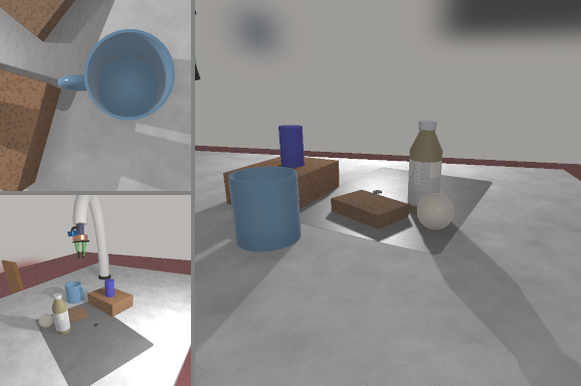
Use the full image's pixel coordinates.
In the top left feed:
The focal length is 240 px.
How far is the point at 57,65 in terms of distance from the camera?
13.54 inches

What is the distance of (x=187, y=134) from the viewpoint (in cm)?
31.2

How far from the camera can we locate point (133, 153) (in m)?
0.32

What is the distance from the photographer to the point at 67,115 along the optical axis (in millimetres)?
335

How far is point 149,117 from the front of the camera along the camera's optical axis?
32.1cm

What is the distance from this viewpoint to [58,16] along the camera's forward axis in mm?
340

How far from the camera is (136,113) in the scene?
0.32 meters

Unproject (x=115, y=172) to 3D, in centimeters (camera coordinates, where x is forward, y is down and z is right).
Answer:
(31.9, 10.7, 2.8)

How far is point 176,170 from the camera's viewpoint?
30.9 centimetres

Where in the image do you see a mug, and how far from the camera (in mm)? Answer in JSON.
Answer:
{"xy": [126, 74], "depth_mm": 327}
